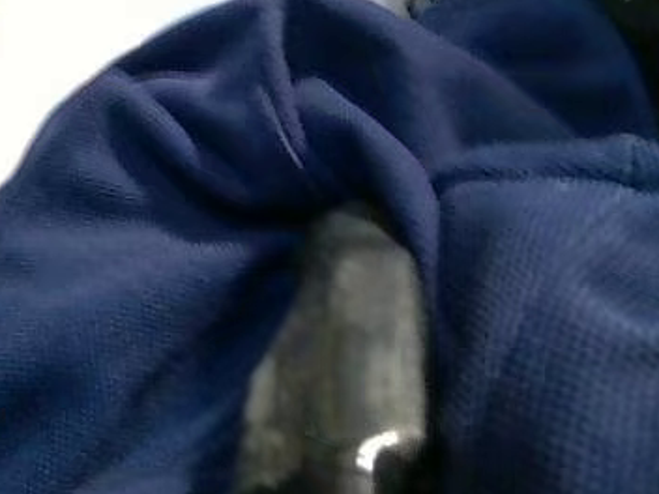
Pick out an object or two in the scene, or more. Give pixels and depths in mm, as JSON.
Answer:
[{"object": "blue cloth", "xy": [586, 313], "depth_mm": 60}]

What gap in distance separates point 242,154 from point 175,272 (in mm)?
17

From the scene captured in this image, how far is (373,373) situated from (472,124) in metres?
0.048

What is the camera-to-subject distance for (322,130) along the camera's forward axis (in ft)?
0.294

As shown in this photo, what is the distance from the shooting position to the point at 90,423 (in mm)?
83

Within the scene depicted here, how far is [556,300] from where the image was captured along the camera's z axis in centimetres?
6.1

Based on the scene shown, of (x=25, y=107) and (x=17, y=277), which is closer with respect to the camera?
(x=17, y=277)

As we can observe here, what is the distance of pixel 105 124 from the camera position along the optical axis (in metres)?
0.103

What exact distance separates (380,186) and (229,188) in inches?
0.86

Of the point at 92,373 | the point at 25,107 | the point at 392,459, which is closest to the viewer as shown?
the point at 392,459

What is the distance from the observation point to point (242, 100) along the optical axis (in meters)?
0.096

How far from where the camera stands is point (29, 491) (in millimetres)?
82

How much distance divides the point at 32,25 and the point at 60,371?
0.144 meters

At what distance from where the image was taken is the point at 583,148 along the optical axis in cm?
8.3

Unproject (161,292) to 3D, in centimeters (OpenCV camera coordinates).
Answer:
(-1.9, 0.5, 8.8)

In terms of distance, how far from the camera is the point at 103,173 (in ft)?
0.325

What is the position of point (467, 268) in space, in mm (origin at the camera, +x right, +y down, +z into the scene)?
(12, 2, 69)
